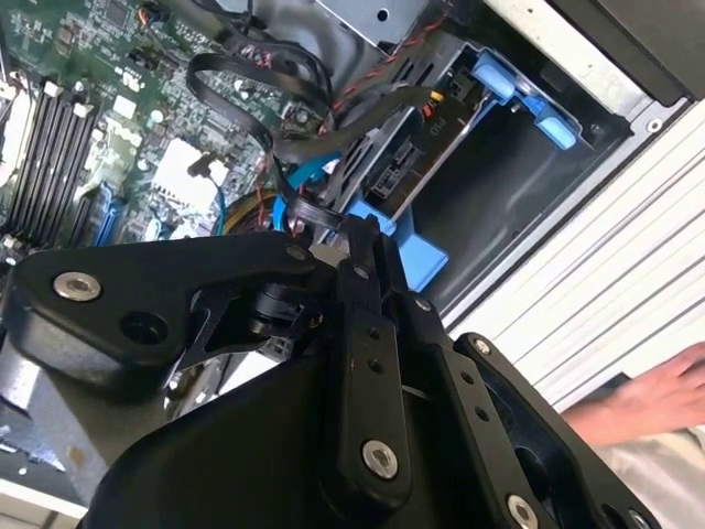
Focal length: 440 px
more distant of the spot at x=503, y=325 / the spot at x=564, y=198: the spot at x=503, y=325
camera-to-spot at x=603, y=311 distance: 15.5in
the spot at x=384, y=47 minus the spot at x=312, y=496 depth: 5.8in
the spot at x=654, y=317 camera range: 15.6in
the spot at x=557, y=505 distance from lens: 3.4in
